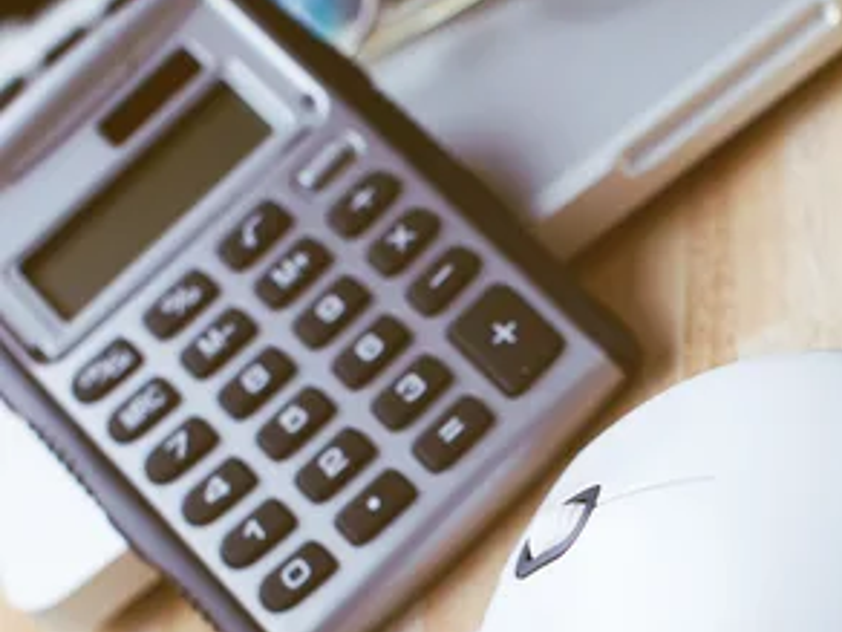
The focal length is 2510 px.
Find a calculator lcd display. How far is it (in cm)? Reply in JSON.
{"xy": [145, 200], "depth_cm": 59.2}
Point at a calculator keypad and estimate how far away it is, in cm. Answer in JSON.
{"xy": [335, 388], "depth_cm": 55.9}
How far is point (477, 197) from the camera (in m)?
0.570
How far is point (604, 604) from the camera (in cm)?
47.3
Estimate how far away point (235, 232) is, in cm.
58.0
